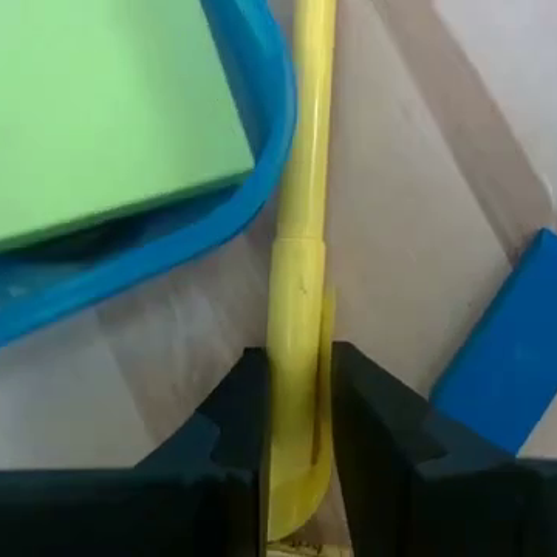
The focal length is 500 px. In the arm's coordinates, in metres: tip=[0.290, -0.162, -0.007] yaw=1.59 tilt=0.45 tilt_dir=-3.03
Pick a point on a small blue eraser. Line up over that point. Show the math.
Small blue eraser: pixel (523, 348)
Going straight down, the gripper lands at: (294, 371)
Gap right in the image ≈ 0.047 m
Gap up in the image ≈ 0.004 m
Image right, in the arm's axes = (cos(yaw), sin(yaw)) = (cos(1.59), sin(1.59)) = (-0.019, 1.000)
Image up, in the arm's axes = (-sin(yaw), cos(yaw)) = (-1.000, -0.019)
Move = gap right × image right + gap up × image up = 0.047 × (-0.019, 1.000) + 0.004 × (-1.000, -0.019) = (-0.005, 0.047) m
Goal = tip + move = (0.290, -0.162) + (-0.005, 0.047) = (0.285, -0.115) m
Length of the move = √((-0.005)² + 0.047²) = 0.047 m
Lined up already (within 0.02 m)? 0.047 ≥ 0.02, so no
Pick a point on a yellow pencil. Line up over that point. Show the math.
Yellow pencil: pixel (300, 232)
Going straight down, the gripper lands at: (294, 371)
Gap right in the image ≈ 0.002 m
Gap up in the image ≈ 0.029 m
Image right, in the arm's axes = (cos(yaw), sin(yaw)) = (cos(1.59), sin(1.59)) = (-0.019, 1.000)
Image up, in the arm's axes = (-sin(yaw), cos(yaw)) = (-1.000, -0.019)
Move = gap right × image right + gap up × image up = 0.002 × (-0.019, 1.000) + 0.029 × (-1.000, -0.019) = (-0.029, 0.001) m
Goal = tip + move = (0.290, -0.162) + (-0.029, 0.001) = (0.261, -0.161) m
Length of the move = √((-0.029)² + 0.001²) = 0.029 m
Lined up already (within 0.02 m)? 0.029 ≥ 0.02, so no
